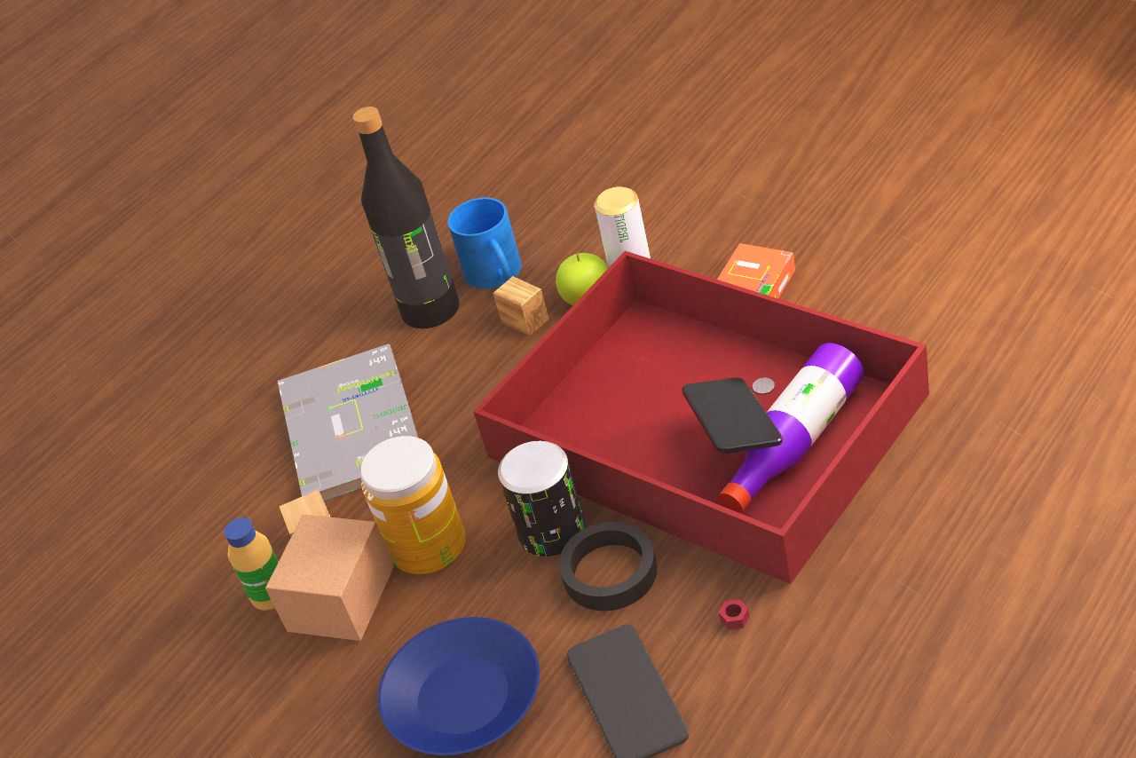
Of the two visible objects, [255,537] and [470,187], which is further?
[470,187]

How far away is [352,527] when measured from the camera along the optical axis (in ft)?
5.677

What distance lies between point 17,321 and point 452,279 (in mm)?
633

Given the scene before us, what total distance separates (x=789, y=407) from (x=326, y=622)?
1.768 ft

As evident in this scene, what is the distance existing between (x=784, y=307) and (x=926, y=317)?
0.178 meters

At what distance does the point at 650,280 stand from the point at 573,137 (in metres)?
0.403

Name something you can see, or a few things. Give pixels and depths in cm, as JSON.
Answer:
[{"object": "can", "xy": [541, 497], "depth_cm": 168.0}, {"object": "phone", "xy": [731, 415], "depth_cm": 174.4}]

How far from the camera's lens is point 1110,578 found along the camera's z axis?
1.591 meters

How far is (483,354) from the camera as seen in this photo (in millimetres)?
2004

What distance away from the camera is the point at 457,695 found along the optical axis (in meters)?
1.636

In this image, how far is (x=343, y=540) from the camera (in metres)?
1.719

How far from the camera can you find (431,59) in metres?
2.519

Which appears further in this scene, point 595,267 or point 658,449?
point 595,267

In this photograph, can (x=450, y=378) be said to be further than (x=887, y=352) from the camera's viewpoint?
Yes

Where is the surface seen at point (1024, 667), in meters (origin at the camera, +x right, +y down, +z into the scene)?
(0.428, 0.270, 1.538)

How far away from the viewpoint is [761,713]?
61.31 inches

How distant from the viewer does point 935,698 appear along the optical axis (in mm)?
1532

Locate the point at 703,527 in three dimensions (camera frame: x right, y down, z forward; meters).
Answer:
(0.140, 0.153, 1.691)
